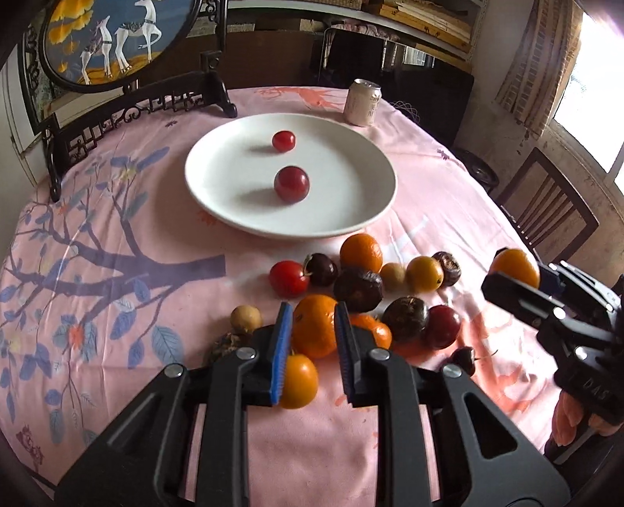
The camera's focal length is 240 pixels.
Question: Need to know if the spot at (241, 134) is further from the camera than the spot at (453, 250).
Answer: Yep

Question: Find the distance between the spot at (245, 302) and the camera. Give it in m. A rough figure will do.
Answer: 0.19 metres

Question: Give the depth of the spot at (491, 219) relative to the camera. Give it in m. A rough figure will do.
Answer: 0.31 metres

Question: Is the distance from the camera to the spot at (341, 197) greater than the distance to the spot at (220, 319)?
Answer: Yep

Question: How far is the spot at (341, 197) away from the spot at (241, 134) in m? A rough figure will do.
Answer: 0.18 metres

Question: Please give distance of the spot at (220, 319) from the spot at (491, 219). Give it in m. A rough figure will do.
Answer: 0.41 metres

